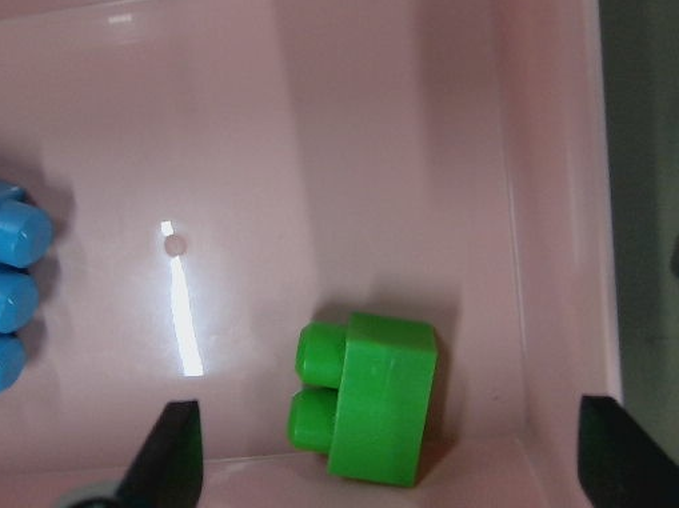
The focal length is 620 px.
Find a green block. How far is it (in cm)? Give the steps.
Pixel: (371, 367)
Edges: (348, 476), (373, 315)
Apparent span = √((373 − 348)² + (476 − 315)²) = 163 px
True span ≈ 7.3 cm
Depth = focal length × true span / apparent span = 620 × 7.3 / 163 = 27.8 cm
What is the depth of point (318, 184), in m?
0.293
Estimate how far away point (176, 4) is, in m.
0.285
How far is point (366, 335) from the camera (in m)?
0.281
